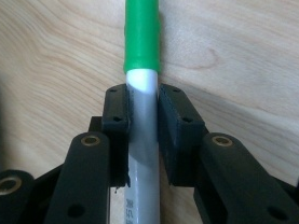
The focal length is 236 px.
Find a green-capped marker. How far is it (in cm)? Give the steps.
Location: (141, 25)
Edge pixels: (124, 27), (160, 27)
Size in pixels = 160 - 124 = 36 px
Actual size ≈ 1.5 cm
Distance = focal length · actual size / size in pixels = 236 · 1.5 / 36 = 9.8 cm
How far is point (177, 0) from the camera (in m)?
0.126
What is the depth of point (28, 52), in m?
0.148
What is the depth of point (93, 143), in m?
0.069
